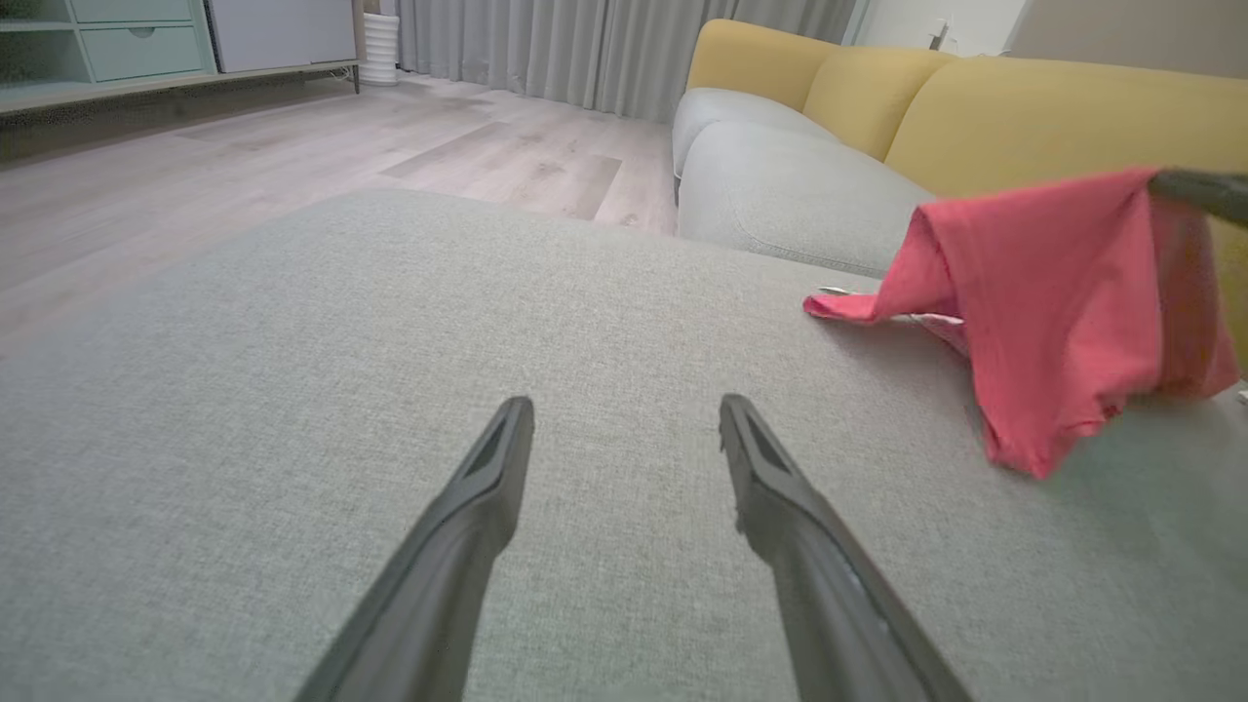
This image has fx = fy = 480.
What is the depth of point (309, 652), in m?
0.145
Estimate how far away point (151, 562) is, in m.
0.154
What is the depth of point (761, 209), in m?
0.713
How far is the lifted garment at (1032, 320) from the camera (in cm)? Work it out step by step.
True size ≈ 13.5 cm
Endpoints: (974, 199), (1088, 435)
Size in pixels = √((1088 - 974)² + (435 - 199)²) = 262 px
Distance from the camera = focal length · true size / size in pixels = 480 · 13.5 / 262 = 24.7 cm
